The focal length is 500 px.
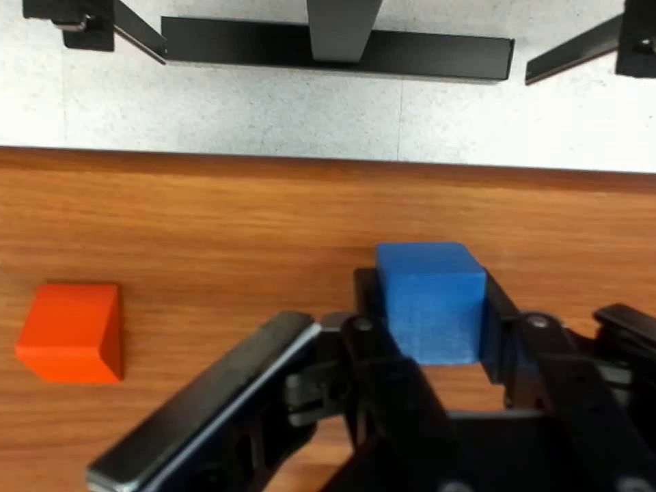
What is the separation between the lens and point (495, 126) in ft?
2.761

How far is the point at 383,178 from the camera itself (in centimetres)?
18.6

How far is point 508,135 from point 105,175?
78.1cm

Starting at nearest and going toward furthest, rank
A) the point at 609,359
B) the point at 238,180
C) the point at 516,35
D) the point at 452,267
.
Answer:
the point at 609,359, the point at 452,267, the point at 238,180, the point at 516,35

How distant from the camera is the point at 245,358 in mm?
110

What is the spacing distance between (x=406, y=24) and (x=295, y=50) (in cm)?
18.8

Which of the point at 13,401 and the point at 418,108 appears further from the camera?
the point at 418,108

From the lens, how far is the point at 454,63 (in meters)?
0.806

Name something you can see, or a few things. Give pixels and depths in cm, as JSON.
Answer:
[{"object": "small blue cube", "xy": [433, 310], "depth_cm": 14.4}, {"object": "orange wedge", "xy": [70, 335], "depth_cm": 17.8}]

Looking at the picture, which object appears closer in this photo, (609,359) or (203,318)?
(609,359)

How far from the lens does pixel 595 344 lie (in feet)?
0.402

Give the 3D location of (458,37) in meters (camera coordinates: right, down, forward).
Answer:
(0.209, -0.336, 0.801)

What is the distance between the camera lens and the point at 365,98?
0.840 metres

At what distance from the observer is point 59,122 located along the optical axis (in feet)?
2.816

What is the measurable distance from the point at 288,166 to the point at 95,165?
71mm

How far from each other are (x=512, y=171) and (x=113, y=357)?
16.6 cm

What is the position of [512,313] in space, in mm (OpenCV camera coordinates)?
(50, 19, 135)

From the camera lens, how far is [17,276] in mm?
192
